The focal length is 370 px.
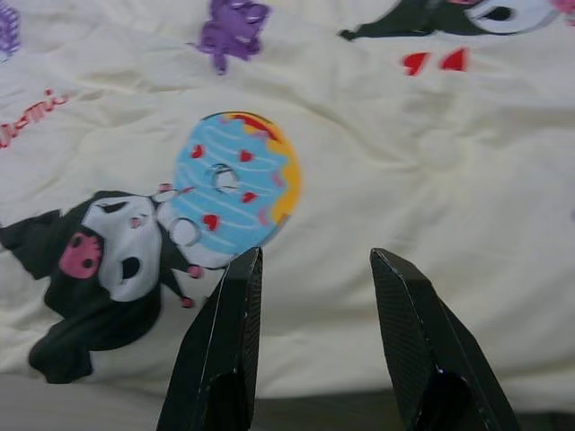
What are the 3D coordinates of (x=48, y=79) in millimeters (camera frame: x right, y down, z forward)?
(-293, -163, 447)

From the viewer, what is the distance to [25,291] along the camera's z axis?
1.065 ft

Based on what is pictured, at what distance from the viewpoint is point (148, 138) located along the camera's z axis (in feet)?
1.112

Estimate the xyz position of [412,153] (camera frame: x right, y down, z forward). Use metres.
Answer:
(0.096, -0.045, 0.281)

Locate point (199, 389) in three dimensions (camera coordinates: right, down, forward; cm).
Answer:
(-1.5, 3.1, 6.4)

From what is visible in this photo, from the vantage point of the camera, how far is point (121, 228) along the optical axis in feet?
0.997

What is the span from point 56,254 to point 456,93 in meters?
0.367

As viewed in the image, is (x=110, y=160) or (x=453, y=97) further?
(x=110, y=160)

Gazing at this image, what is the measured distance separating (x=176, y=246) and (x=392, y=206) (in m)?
0.169

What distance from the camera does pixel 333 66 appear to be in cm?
33.2

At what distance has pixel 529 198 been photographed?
24.2 centimetres

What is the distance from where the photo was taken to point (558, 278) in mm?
239

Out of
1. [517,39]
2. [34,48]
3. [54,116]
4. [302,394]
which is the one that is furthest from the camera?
[34,48]

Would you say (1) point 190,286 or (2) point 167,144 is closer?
(1) point 190,286

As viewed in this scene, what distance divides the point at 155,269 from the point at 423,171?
0.218 meters

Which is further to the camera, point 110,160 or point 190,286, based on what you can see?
point 110,160

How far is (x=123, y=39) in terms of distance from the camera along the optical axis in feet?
1.418

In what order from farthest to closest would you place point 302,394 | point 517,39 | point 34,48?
point 34,48, point 517,39, point 302,394

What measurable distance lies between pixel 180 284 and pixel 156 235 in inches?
1.71

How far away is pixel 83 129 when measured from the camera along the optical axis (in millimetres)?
387

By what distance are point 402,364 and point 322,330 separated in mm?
202

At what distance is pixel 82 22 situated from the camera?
1.560ft

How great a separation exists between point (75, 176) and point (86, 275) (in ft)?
0.303
